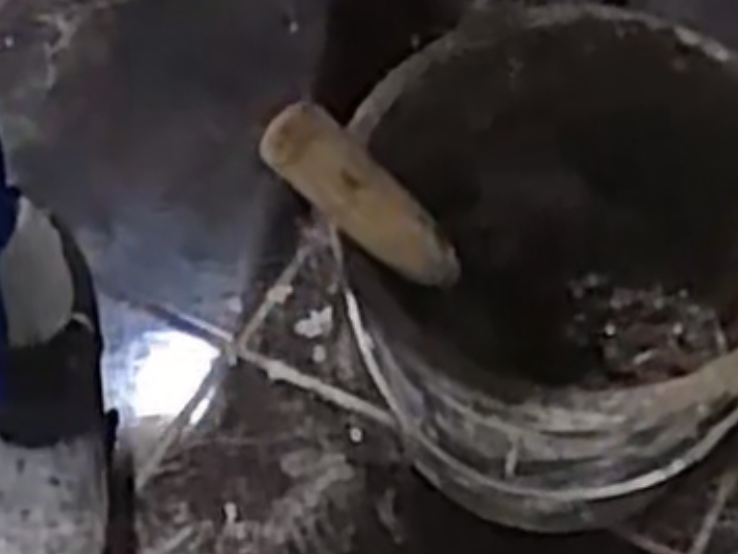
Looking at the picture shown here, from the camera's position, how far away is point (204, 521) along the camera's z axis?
34.91 inches

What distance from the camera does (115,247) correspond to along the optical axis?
39.02 inches

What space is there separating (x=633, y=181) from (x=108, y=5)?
44.8cm

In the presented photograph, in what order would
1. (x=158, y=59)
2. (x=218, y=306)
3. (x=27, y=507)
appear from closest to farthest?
(x=27, y=507) < (x=218, y=306) < (x=158, y=59)

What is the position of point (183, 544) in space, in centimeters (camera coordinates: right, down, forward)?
(-10.8, 15.5, 87.7)

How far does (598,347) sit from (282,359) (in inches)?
7.83

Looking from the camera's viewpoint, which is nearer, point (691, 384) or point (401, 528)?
point (691, 384)

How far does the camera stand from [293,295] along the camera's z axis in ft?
3.211

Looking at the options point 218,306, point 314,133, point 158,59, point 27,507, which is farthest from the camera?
point 158,59

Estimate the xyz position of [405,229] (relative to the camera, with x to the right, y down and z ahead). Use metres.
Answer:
(0.017, -0.023, 0.731)

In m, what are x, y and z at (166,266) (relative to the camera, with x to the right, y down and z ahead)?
(-0.131, -0.007, 0.986)

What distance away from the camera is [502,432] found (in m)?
0.771

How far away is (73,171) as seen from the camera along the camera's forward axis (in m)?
1.034

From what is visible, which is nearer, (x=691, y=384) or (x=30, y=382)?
(x=691, y=384)

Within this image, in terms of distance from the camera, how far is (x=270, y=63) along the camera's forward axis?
1.100 m

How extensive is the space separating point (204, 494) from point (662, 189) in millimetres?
320

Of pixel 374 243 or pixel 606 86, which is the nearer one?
pixel 374 243

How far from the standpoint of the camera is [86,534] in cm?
83.1

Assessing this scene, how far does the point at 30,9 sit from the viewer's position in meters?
1.109

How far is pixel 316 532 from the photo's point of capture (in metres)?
0.881

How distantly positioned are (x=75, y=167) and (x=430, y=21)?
28.4cm

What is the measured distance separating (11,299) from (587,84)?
348mm
